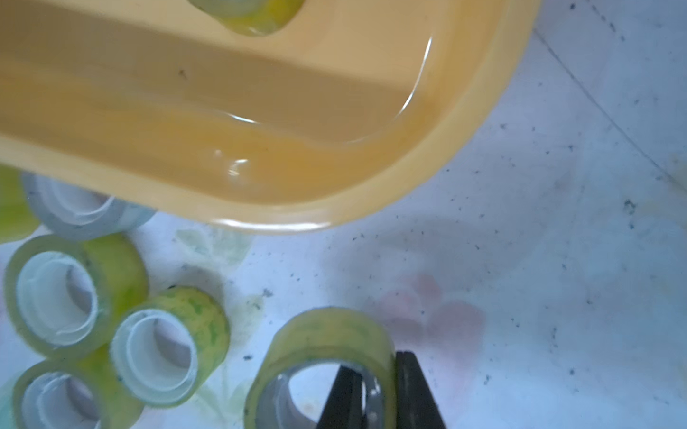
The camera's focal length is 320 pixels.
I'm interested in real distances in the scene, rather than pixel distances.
point-to-point distance the spot at (160,345)–the spot at (51,72) - 11.7 centimeters
camera-to-spot at (238,137) distance - 12.8 centimeters
far object the spot at (160,345) vs the spot at (246,77) - the spot at (160,345)
camera depth of the spot at (496,185) - 11.5 centimeters
the spot at (51,72) range from camera - 14.2 centimeters
the spot at (327,262) observed depth - 13.3 centimeters
3D distance between the spot at (9,365) and the spot at (496,185) - 23.7 centimeters
measured depth of the spot at (9,365) - 17.5 centimeters
